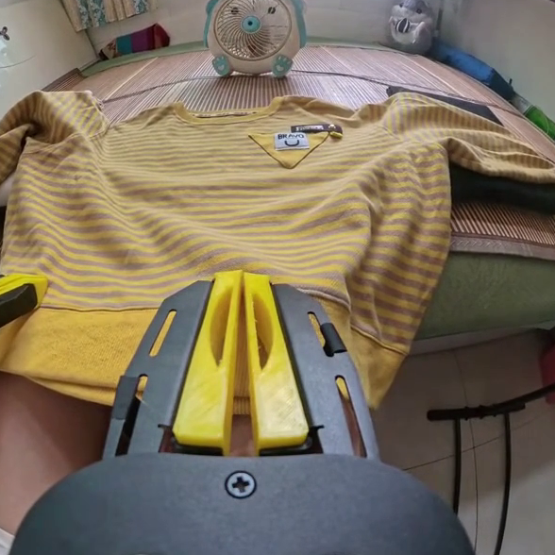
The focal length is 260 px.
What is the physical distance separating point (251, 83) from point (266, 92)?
0.12m

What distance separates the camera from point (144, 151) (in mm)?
454

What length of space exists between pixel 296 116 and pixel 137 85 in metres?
0.78

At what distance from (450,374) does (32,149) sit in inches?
51.26

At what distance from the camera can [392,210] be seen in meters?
0.34

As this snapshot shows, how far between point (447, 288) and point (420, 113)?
0.38 meters

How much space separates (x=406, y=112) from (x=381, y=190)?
0.27 meters

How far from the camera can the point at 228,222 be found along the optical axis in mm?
354

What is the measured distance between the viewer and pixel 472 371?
789 millimetres

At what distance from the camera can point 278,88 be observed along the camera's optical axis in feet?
2.22

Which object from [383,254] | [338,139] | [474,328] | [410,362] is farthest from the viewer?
[410,362]

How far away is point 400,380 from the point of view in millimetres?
786

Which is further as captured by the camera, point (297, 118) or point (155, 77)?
point (155, 77)

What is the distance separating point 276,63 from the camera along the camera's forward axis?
696 mm

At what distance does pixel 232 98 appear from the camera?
62.8 centimetres

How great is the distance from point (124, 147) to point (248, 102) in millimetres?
344

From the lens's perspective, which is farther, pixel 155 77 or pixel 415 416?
pixel 155 77

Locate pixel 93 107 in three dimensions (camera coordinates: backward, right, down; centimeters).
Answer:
(-44.5, -41.7, -40.3)

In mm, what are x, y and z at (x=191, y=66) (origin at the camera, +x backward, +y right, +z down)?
(-899, -354, -924)

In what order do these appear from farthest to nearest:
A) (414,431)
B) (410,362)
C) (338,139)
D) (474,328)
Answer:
(410,362) > (414,431) > (338,139) > (474,328)

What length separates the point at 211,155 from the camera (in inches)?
17.54

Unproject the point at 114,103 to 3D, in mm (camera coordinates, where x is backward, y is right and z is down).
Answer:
(-711, -566, -630)

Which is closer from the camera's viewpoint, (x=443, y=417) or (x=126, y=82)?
(x=443, y=417)
